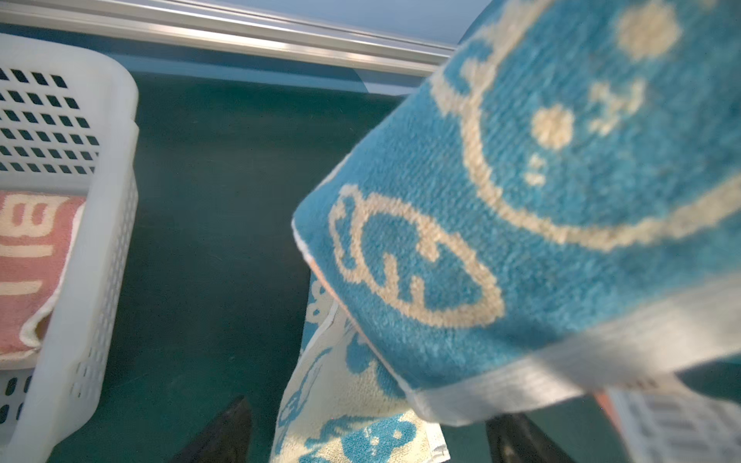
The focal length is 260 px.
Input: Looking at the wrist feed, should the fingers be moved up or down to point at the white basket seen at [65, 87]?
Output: up
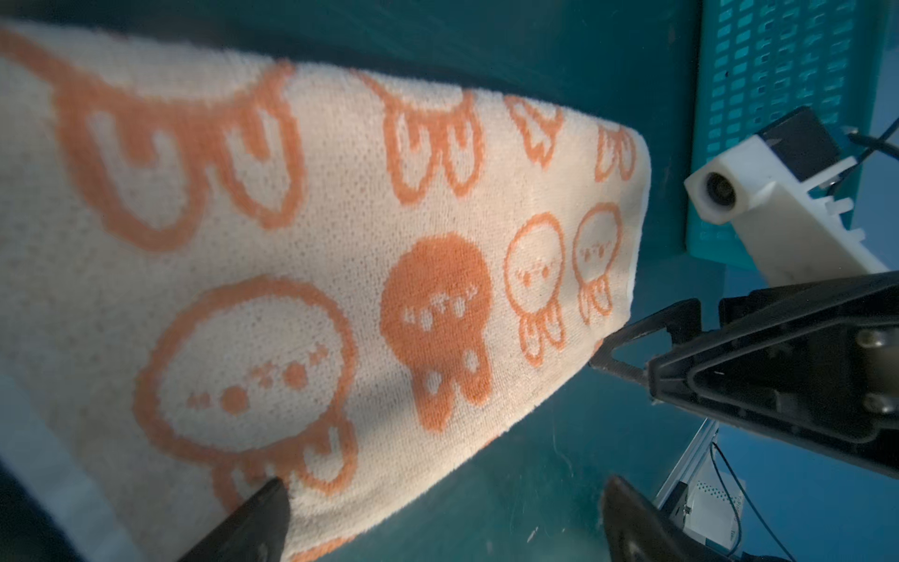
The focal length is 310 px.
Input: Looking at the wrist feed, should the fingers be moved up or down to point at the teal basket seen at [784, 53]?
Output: up
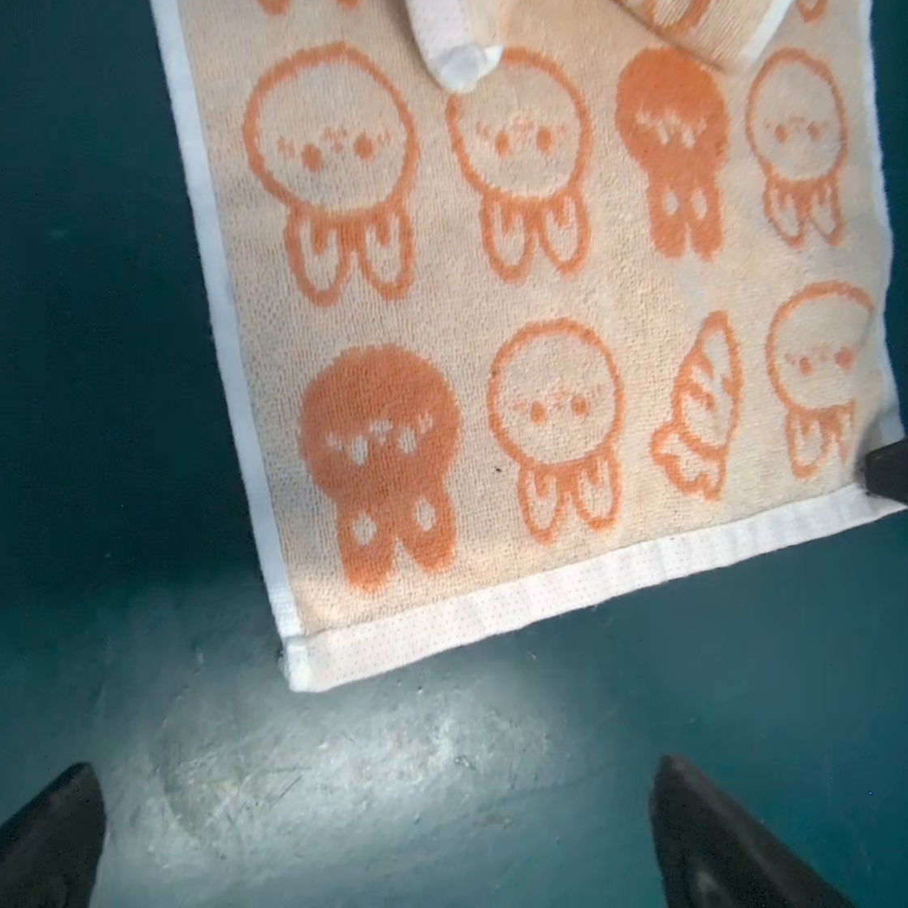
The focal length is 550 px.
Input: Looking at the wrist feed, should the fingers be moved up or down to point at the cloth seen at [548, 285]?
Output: up
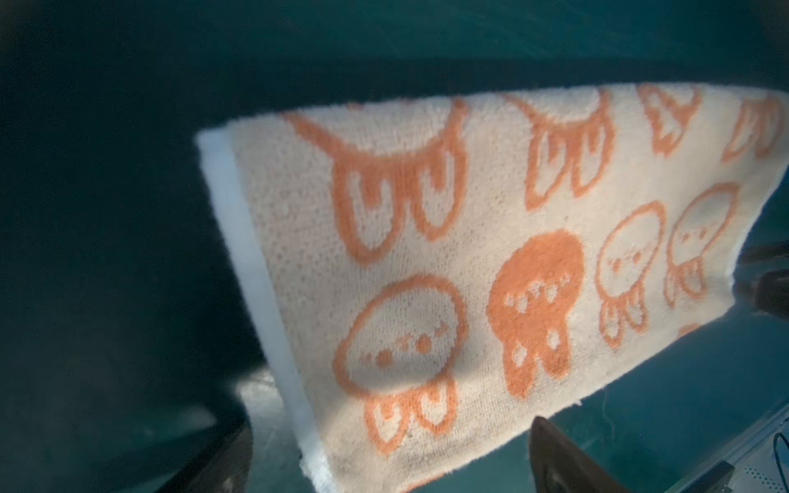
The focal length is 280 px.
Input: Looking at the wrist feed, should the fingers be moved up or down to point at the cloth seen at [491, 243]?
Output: up
